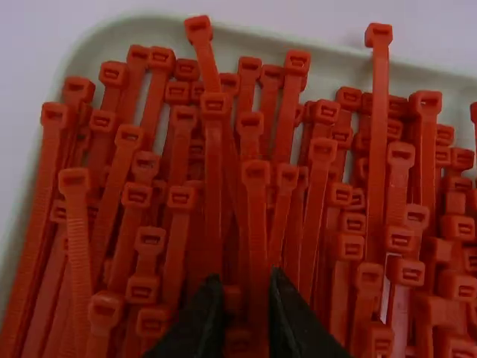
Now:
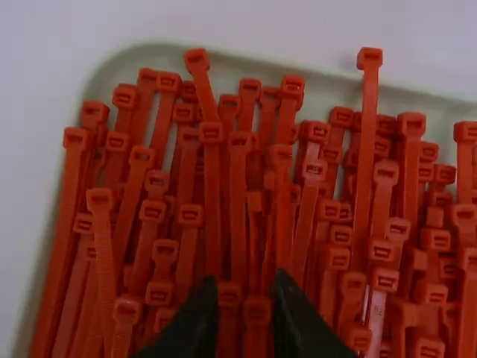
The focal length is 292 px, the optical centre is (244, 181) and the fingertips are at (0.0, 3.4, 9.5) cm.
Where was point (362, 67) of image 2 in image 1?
[371, 44]
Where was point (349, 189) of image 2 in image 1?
[360, 174]
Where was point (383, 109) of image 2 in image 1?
[393, 89]
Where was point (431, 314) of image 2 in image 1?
[459, 311]
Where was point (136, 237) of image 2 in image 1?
[118, 226]
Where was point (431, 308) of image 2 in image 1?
[457, 304]
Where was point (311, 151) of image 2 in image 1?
[318, 132]
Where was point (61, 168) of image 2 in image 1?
[37, 149]
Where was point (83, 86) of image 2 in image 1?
[67, 59]
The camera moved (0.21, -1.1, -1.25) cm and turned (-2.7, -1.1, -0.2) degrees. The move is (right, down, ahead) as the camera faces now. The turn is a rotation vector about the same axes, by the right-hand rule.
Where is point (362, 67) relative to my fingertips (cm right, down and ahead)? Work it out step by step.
Match in image 1: (371, 44)
Lens distortion: small
Corrected for the turn = (371, 44) rotated by (2.7, 1.1, 0.2) degrees = (381, 26)
Disparity in y = 26 - 67 = -41 px
Pixels from centre = 26 - 181 = -155 px
Depth = (focal length * move down - pixels from centre * move ahead) / disparity = (292 * (-1.1) - (-155) * (-1.25)) / (-41) = (-321.2 - 193.75) / (-41) = -514.95 / (-41) = 12.6 cm
Right of the camera = (x - centre x) * depth / focal length = (362 - 244) * 12.6 / 292 = 5.1 cm
Down from the camera = (y - centre y) * depth / focal length = (67 - 181) * 12.6 / 292 = -4.9 cm
Offset = (right, down, depth) - fingertips = (5.1, -4.9, 12.6) - (0.0, 3.4, 9.5) = (5.1, -8.3, 3.1) cm
Would the fingertips close on that exact spot? no
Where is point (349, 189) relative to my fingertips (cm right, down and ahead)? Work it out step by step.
Match in image 1: (360, 174)
Lens distortion: small
Corrected for the turn = (360, 174) rotated by (2.7, 1.1, 0.2) degrees = (367, 161)
Disparity in y = 161 - 189 = -28 px
Pixels from centre = 161 - 181 = -20 px
Depth = (focal length * move down - pixels from centre * move ahead) / disparity = (292 * (-1.1) - (-20) * (-1.25)) / (-28) = (-321.2 - 25) / (-28) = -346.2 / (-28) = 12.4 cm
Right of the camera = (x - centre x) * depth / focal length = (349 - 244) * 12.4 / 292 = 4.5 cm
Down from the camera = (y - centre y) * depth / focal length = (189 - 181) * 12.4 / 292 = 0.3 cm
Offset = (right, down, depth) - fingertips = (4.5, 0.3, 12.4) - (0.0, 3.4, 9.5) = (4.5, -3.1, 2.9) cm
Would the fingertips close on that exact spot? no
